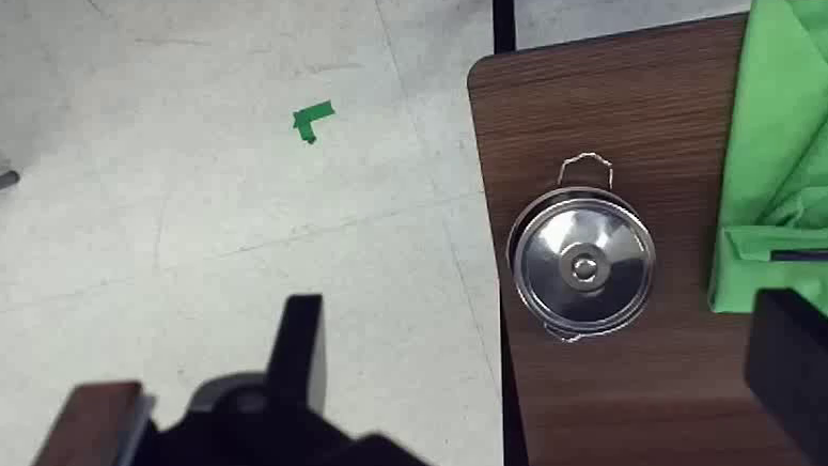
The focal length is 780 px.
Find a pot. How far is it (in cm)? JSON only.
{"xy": [526, 216], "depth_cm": 58.4}
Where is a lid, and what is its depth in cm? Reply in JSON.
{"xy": [586, 266], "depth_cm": 57.1}
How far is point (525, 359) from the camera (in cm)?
63.6
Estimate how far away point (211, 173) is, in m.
1.448
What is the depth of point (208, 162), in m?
1.442
